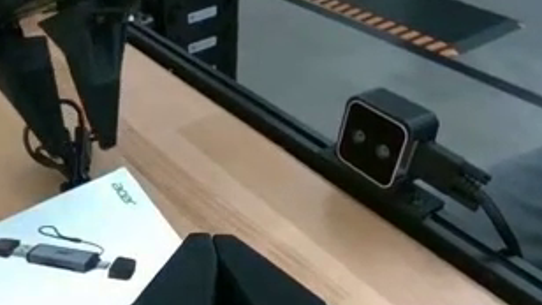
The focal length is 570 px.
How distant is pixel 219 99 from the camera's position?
0.46 meters

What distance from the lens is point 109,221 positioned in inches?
11.55

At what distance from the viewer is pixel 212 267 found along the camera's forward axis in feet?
0.29

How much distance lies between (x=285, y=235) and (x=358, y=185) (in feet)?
0.20

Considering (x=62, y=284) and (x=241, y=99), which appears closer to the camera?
(x=62, y=284)

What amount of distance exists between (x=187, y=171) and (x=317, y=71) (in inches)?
62.54

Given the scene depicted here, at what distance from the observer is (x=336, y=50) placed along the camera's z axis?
2.05m

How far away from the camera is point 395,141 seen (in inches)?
13.26

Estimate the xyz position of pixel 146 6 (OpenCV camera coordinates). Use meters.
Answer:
(-0.154, -0.181, 0.694)

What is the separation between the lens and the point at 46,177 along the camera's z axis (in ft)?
1.18

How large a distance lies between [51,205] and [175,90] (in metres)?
0.19

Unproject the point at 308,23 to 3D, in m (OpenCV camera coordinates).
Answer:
(0.131, -0.483, 2.227)

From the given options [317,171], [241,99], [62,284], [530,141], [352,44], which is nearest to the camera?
[62,284]

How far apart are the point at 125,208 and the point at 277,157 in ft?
0.41

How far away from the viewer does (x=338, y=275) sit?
0.31 m

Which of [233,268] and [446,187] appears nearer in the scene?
[233,268]

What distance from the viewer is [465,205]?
0.33 meters

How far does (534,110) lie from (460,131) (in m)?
0.25

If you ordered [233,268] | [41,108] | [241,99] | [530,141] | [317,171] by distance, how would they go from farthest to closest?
[530,141] > [241,99] > [317,171] > [41,108] > [233,268]

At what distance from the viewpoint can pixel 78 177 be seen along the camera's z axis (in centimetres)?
34.2

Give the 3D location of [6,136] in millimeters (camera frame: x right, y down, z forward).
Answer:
(-194, -12, 394)

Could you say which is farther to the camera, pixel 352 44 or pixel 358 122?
pixel 352 44

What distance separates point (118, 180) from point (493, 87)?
5.583 feet
